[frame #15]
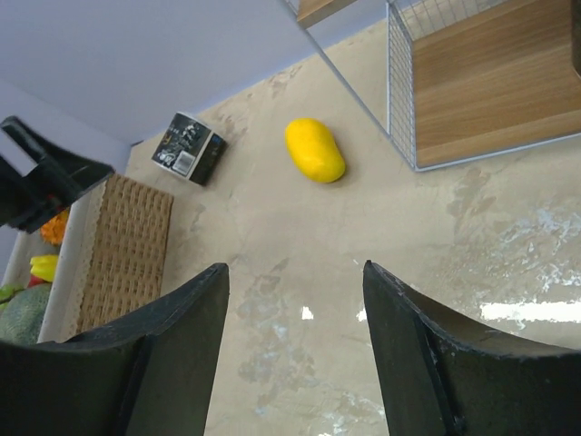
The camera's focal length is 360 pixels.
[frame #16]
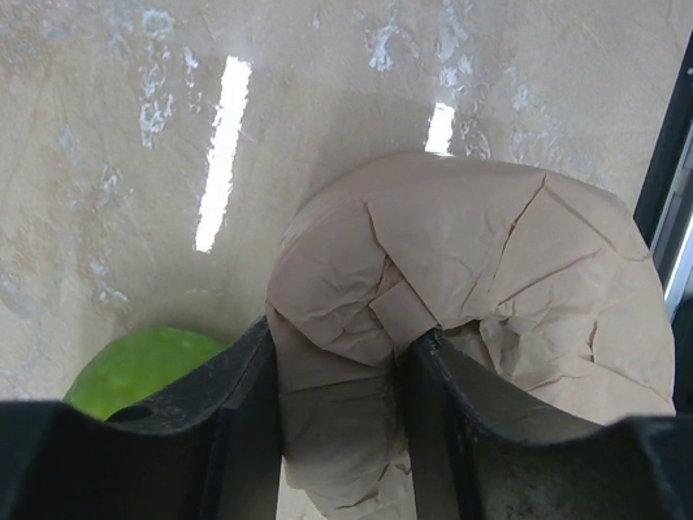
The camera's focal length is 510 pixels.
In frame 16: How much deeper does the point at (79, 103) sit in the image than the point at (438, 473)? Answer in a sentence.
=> The extra depth of the point at (79, 103) over the point at (438, 473) is 12.1 cm.
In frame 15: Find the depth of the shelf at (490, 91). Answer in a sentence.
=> The camera is separated from the shelf at (490, 91) by 38.9 cm.
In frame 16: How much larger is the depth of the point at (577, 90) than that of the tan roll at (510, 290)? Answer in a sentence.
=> The range offset of the point at (577, 90) beyond the tan roll at (510, 290) is 10.5 cm.
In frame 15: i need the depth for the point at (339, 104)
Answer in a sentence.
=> By my estimate, the point at (339, 104) is 53.8 cm from the camera.
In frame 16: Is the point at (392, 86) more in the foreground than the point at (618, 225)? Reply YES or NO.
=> NO
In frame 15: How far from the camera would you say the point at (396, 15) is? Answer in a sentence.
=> Looking through the camera, the point at (396, 15) is about 44.6 cm away.
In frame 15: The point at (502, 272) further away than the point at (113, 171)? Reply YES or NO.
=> NO
